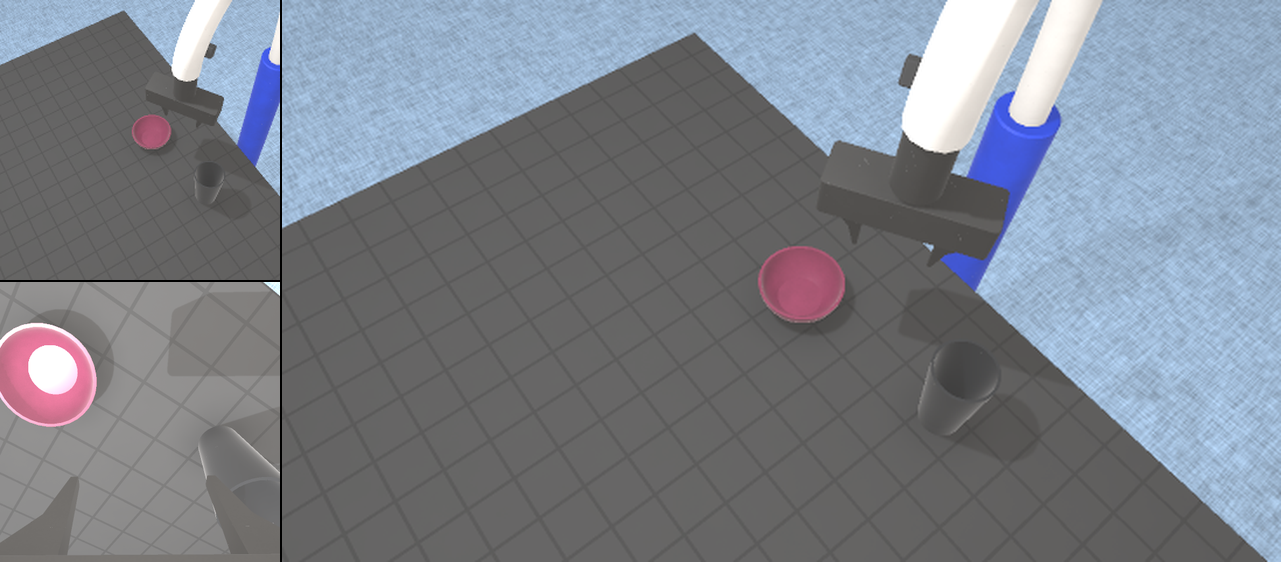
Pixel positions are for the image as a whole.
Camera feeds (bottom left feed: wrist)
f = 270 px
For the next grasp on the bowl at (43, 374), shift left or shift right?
Left
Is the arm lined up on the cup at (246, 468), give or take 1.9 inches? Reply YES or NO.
NO
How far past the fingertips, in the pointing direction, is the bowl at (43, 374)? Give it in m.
~0.158 meters
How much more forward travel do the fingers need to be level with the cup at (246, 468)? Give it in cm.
~6.2 centimeters
